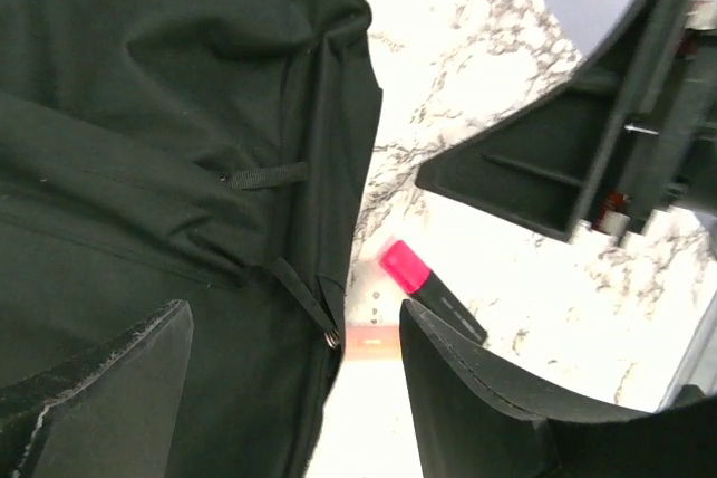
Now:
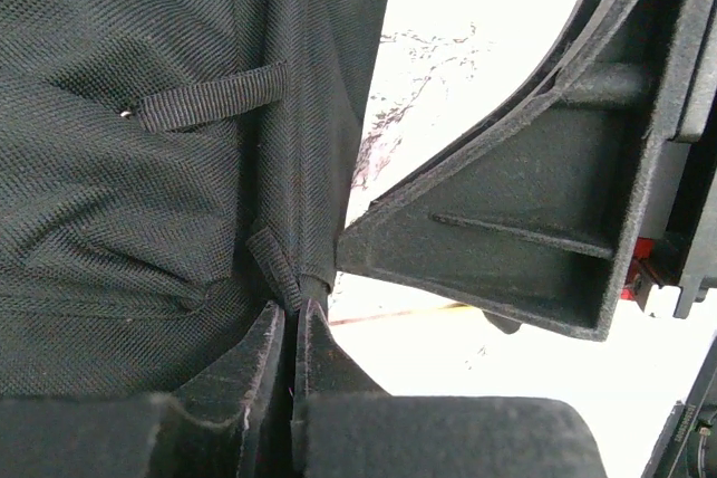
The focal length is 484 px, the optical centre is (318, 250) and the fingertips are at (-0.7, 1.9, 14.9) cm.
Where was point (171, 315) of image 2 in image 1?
[230, 287]
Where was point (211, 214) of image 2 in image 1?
[257, 232]
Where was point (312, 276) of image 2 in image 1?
[326, 278]
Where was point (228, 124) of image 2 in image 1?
[270, 188]
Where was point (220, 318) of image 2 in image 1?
[255, 296]
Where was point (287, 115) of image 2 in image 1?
[313, 188]
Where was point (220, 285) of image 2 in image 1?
[257, 274]
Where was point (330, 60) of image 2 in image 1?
[341, 163]
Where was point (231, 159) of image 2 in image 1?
[270, 205]
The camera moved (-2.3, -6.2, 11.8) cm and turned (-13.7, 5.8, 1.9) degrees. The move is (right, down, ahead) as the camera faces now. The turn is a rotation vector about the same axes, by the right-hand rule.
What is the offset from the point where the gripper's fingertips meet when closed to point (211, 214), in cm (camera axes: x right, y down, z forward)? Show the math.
Same point in image 1: (257, 232)
Lens distortion: small
Corrected for the turn = (257, 232) rotated by (13.7, -5.8, -1.9) degrees = (200, 114)
Parallax in y = 114 - 214 = -100 px
Pixels from centre = 114 - 250 = -136 px
Depth = (focal length * move down - pixels from centre * move ahead) / parallax = (484 * (-6.2) - (-136) * 11.8) / (-100) = (-3000.8 - (-1604.8)) / (-100) = -1396 / (-100) = 14.0 cm
Right of the camera = (x - centre x) * depth / focal length = (211 - 318) * 14.0 / 484 = -3.1 cm
Down from the camera = (y - centre y) * depth / focal length = (214 - 250) * 14.0 / 484 = -1.0 cm
Offset = (right, down, depth) - fingertips = (-3.1, -1.0, 14.0) - (-0.7, 1.9, 14.9) = (-2.4, -2.9, -0.9) cm
Between the fingers? no
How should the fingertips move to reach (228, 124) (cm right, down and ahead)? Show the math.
Same point in image 1: (270, 188)
Lens distortion: small
Corrected for the turn = (270, 188) rotated by (13.7, -5.8, -1.9) degrees = (211, 65)
Parallax in y = 65 - 124 = -59 px
Pixels from centre = 65 - 250 = -185 px
Depth = (focal length * move down - pixels from centre * move ahead) / parallax = (484 * (-6.2) - (-185) * 11.8) / (-59) = (-3000.8 - (-2183)) / (-59) = -817.8 / (-59) = 13.9 cm
Right of the camera = (x - centre x) * depth / focal length = (228 - 318) * 13.9 / 484 = -2.6 cm
Down from the camera = (y - centre y) * depth / focal length = (124 - 250) * 13.9 / 484 = -3.6 cm
Offset = (right, down, depth) - fingertips = (-2.6, -3.6, 13.9) - (-0.7, 1.9, 14.9) = (-1.9, -5.5, -1.0) cm
Between the fingers? no
